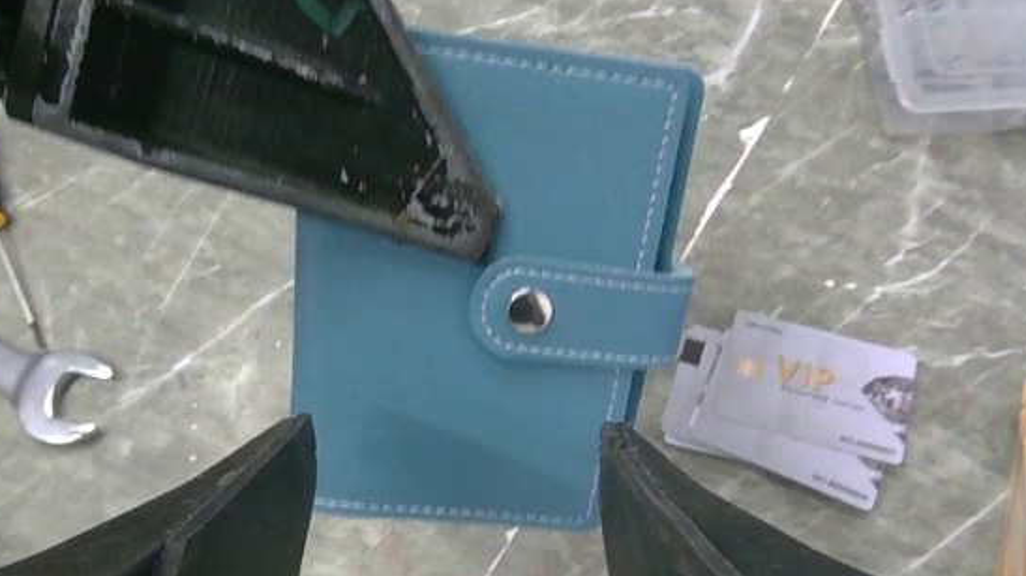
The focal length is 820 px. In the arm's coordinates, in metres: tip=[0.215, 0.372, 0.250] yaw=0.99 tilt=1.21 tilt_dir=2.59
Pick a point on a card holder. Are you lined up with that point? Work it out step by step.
Card holder: at (469, 359)
Where the gripper would land if lowered straight down: (468, 470)
Error right in the image ≈ 0.002 m
Error up in the image ≈ 0.021 m
Image right, in the arm's axes = (cos(yaw), sin(yaw)) = (cos(0.99), sin(0.99)) = (0.549, 0.836)
Image up, in the arm's axes = (-sin(yaw), cos(yaw)) = (-0.836, 0.549)
Move = error right × image right + error up × image up = 0.002 × (0.549, 0.836) + 0.021 × (-0.836, 0.549) = (-0.016, 0.013) m
Goal = tip + move = (0.215, 0.372) + (-0.016, 0.013) = (0.199, 0.385) m
Distance to move = √((-0.016)² + 0.013²) = 0.021 m
Lined up (within 0.02 m)? 0.021 ≥ 0.02, so no
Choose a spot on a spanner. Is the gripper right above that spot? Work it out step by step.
Spanner: at (27, 376)
Where the gripper would land if lowered straight down: (468, 470)
Error right in the image ≈ -0.238 m
Error up in the image ≈ 0.082 m
Image right, in the arm's axes = (cos(yaw), sin(yaw)) = (cos(0.99), sin(0.99)) = (0.549, 0.836)
Image up, in the arm's axes = (-sin(yaw), cos(yaw)) = (-0.836, 0.549)
Move = error right × image right + error up × image up = -0.238 × (0.549, 0.836) + 0.082 × (-0.836, 0.549) = (-0.199, -0.154) m
Goal = tip + move = (0.215, 0.372) + (-0.199, -0.154) = (0.016, 0.218) m
Distance to move = √((-0.199)² + (-0.154)²) = 0.252 m
Lined up (within 0.02 m)? 0.252 ≥ 0.02, so no
